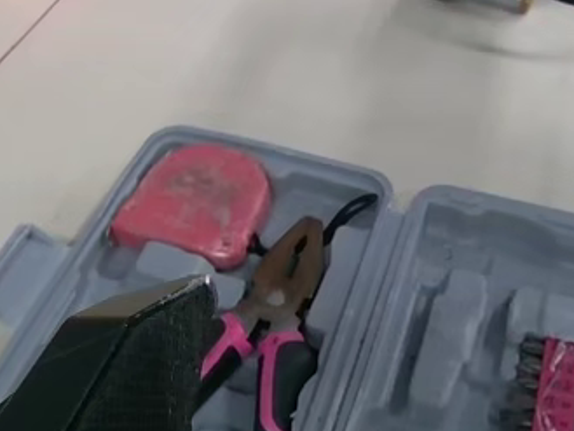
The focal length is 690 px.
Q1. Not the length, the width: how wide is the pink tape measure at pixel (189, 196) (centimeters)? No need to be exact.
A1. 6 centimetres.

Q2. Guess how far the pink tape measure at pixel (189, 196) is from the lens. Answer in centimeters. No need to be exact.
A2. 30 centimetres.

